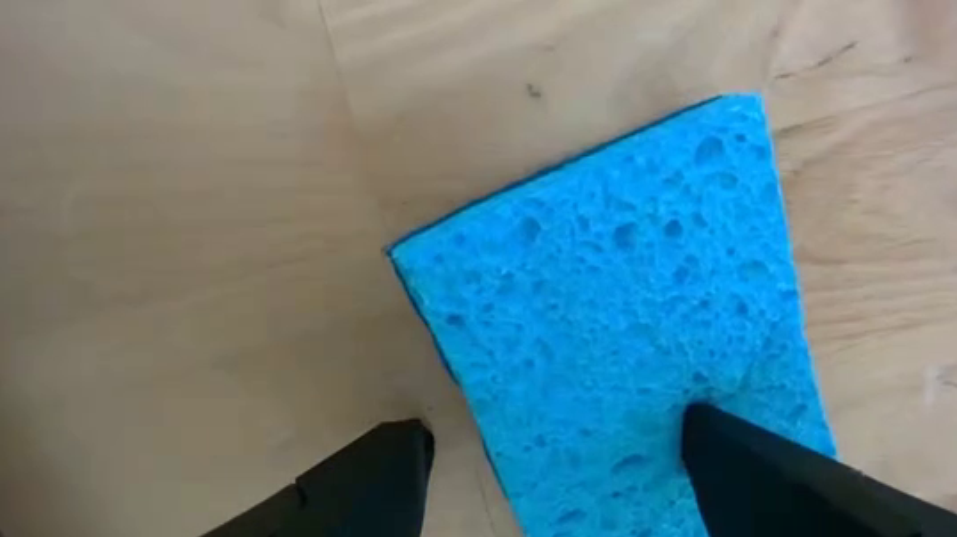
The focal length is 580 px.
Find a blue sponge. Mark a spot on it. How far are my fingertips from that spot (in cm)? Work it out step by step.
Where the fingertips would meet: pixel (552, 427), depth ≈ 11.0 cm
Blue sponge: pixel (627, 338), depth ≈ 9.8 cm
Forward = object depth − fingertip depth = 9.8 − 11.0 = -1.2 cm
Right of the fingertips ≈ 1.2 cm
Down from the fingertips ≈ -1.7 cm
Distance = √(forward² + right² + down²) = √((-1.2)² + 1.2² + (-1.7)²) = 2.4 cm
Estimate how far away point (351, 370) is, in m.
0.104
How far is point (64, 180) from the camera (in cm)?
8.8
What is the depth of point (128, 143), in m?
0.088
